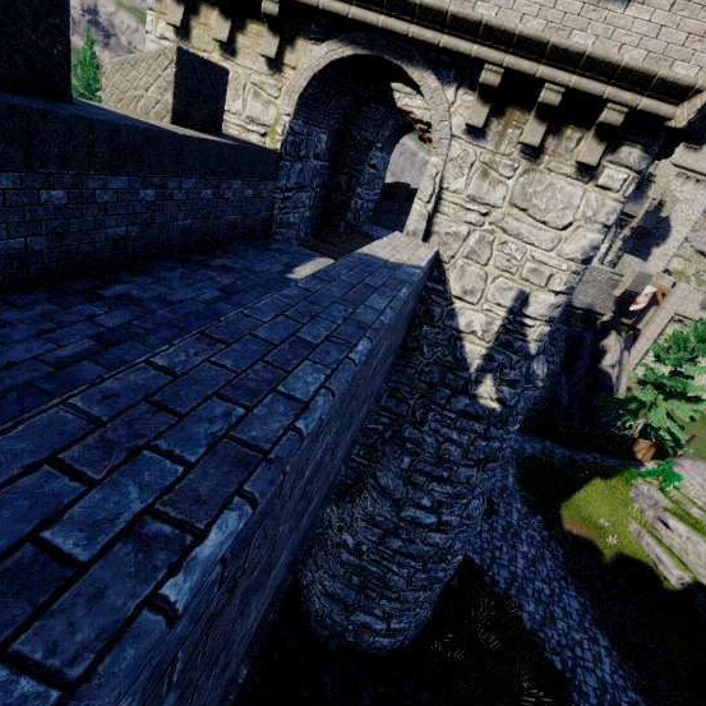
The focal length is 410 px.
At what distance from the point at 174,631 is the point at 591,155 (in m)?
8.44

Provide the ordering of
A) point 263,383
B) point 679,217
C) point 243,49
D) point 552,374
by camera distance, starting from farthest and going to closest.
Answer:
point 679,217
point 552,374
point 243,49
point 263,383

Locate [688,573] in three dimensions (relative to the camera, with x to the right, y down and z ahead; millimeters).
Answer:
(14105, 9325, 16735)

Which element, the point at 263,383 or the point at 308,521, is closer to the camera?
the point at 263,383

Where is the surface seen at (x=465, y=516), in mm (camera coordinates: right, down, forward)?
(2833, 4154, 10112)

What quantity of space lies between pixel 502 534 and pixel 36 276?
60.5ft

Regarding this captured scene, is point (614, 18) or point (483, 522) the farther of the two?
point (483, 522)

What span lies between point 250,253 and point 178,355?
587 cm

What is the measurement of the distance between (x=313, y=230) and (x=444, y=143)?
381 inches

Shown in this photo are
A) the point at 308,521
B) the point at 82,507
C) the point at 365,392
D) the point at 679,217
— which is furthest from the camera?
the point at 679,217

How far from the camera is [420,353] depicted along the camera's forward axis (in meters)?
9.20

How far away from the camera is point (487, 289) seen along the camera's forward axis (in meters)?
8.34

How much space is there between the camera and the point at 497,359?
8771mm

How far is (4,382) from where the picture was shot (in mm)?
3025

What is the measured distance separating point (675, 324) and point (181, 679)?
5081 cm

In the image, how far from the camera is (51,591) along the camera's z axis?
1.04 m

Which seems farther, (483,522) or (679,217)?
(679,217)

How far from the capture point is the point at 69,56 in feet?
14.8

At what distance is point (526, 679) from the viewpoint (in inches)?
477

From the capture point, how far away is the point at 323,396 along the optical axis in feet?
7.40

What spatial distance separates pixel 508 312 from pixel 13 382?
788cm

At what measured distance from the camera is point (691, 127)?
636 cm

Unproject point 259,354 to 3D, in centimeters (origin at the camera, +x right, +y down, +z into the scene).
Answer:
(-56, 2, 245)
